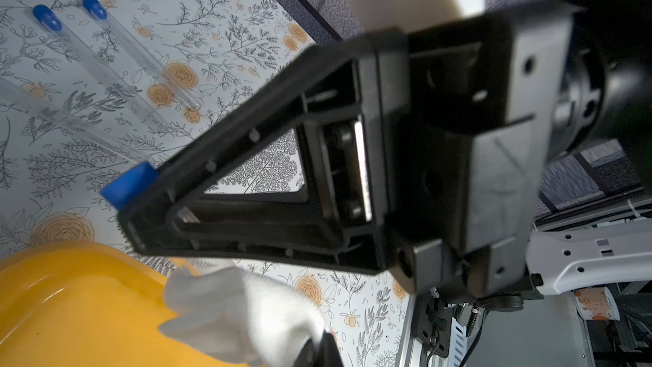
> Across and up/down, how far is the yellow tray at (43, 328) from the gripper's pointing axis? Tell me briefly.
Move 202 millimetres left and 79 millimetres down.
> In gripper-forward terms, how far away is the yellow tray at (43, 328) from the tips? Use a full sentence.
Depth-wise, along the approach, the yellow tray at (43, 328) lies in front of the fingers by 68 millimetres.
